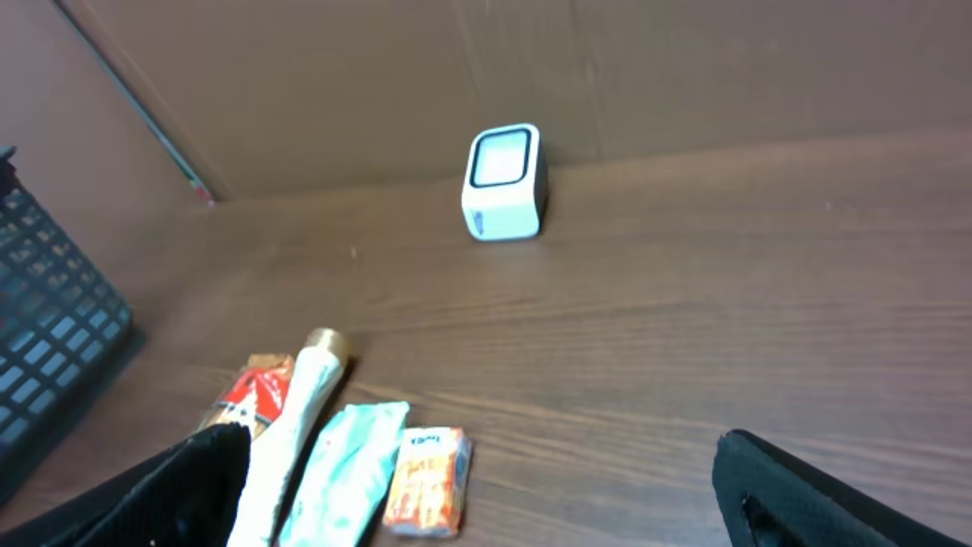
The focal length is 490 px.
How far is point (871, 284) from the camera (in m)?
0.393
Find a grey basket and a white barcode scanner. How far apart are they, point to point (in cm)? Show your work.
Grey basket: pixel (66, 312), depth ≈ 58.4 cm
White barcode scanner: pixel (504, 187), depth ≈ 56.0 cm
Gap in the image plane ≈ 54.4 cm
Depth gap = 58.4 − 56.0 = 2.4 cm
Distance = √(gap in the image plane² + depth gap²) = √(54.4² + 2.4²) = 54.5 cm
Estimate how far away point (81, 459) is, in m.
0.548
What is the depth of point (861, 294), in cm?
38.9
